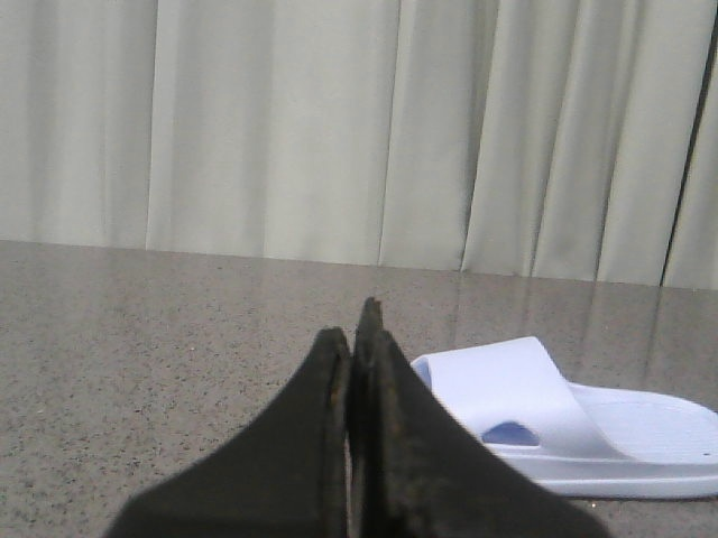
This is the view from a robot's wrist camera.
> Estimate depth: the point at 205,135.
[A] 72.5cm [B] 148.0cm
A
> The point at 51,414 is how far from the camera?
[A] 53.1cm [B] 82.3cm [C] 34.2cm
C
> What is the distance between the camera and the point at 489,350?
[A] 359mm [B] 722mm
A
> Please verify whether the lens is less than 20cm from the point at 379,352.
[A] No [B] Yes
B
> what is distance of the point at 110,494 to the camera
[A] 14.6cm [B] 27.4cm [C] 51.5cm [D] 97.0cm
B
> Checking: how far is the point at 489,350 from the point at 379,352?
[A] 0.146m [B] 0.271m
B
